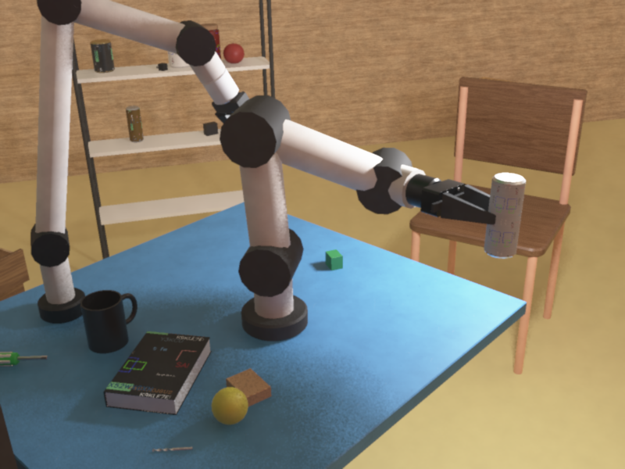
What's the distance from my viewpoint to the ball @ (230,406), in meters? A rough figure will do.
1.1 meters
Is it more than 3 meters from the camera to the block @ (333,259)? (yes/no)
no
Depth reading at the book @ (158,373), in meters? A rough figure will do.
1.2 meters
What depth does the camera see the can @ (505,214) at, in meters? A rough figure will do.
1.1 meters
